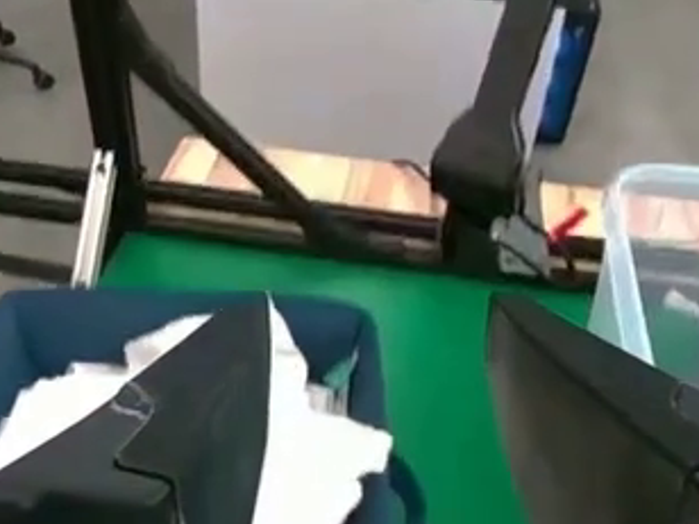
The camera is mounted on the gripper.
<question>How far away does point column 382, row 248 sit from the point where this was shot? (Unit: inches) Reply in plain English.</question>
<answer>Roughly 30.8 inches from the viewpoint.</answer>
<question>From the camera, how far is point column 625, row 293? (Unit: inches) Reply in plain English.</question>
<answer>Close to 16.7 inches.</answer>
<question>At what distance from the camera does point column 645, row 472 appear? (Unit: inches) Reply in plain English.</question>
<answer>I'd say 2.7 inches.</answer>
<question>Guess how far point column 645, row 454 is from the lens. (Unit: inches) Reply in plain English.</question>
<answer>Maybe 2.7 inches.</answer>
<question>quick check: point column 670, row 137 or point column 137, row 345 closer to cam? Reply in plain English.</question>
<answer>It's point column 137, row 345.</answer>
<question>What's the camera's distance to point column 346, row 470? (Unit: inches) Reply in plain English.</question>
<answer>I'd estimate 18.6 inches.</answer>
